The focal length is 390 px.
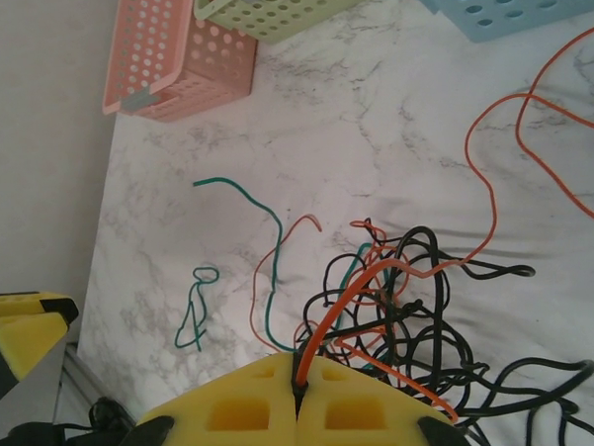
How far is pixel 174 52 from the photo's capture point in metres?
0.541

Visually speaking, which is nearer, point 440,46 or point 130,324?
point 440,46

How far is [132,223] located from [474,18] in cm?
51.4

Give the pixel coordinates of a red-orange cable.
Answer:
[351, 292]

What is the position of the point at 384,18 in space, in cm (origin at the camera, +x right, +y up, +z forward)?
(6.6, 15.4, 29.3)

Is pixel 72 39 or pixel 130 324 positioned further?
pixel 72 39

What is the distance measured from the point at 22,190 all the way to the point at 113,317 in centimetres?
28.2

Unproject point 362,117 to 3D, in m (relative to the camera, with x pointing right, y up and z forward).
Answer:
(0.049, 0.080, 0.296)

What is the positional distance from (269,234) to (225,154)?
121 millimetres

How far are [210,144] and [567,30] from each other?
0.345m

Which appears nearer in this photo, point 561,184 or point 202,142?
point 561,184

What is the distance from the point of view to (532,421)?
0.192 meters

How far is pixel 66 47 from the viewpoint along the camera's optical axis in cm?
69.1

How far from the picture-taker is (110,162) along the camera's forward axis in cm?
68.5

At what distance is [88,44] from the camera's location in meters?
0.715

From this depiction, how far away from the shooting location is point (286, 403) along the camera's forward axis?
68 millimetres

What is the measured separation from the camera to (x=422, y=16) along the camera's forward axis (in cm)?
27.0

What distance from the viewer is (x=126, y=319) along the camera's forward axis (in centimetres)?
55.0
